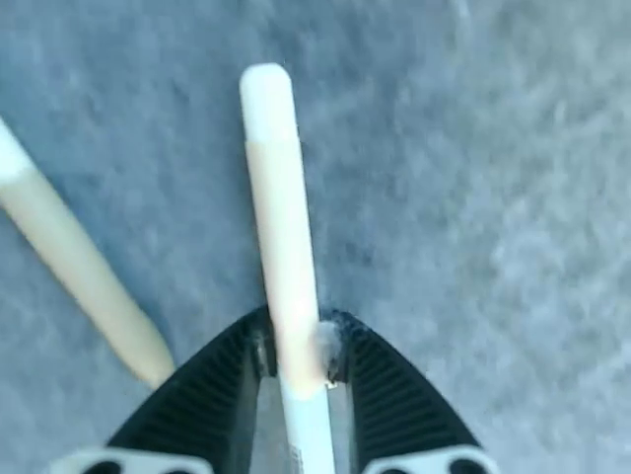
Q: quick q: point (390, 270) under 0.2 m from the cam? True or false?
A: true
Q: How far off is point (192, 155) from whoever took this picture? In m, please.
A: approximately 0.105 m
